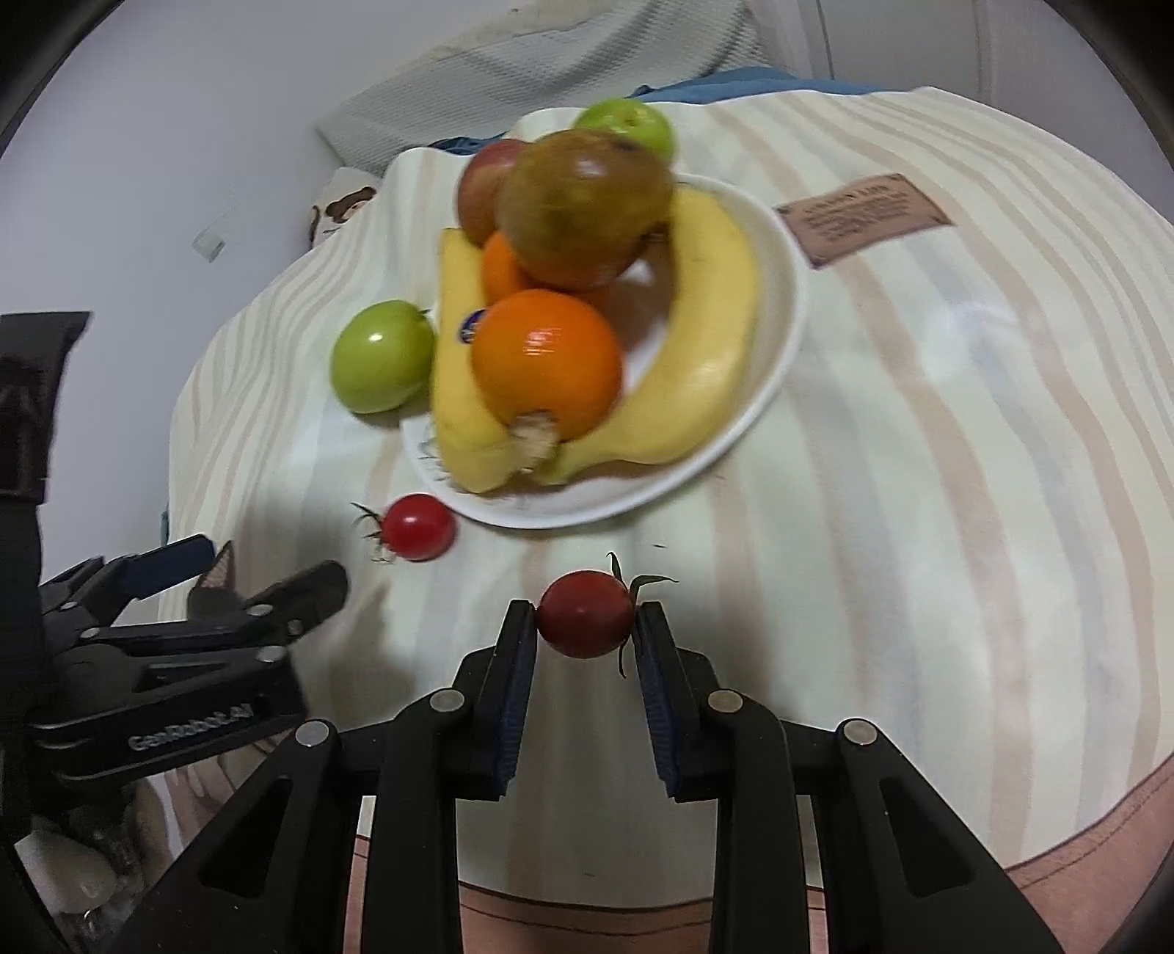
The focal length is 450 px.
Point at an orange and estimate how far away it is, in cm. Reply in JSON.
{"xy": [547, 364], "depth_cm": 13.0}
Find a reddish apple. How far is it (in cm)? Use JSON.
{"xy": [480, 183], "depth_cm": 16.7}
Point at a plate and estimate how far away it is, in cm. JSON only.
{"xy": [778, 323], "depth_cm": 13.6}
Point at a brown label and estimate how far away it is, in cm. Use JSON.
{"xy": [866, 216], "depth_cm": 13.7}
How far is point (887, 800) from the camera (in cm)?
4.8
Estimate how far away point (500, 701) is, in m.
0.076
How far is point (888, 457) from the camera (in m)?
0.112
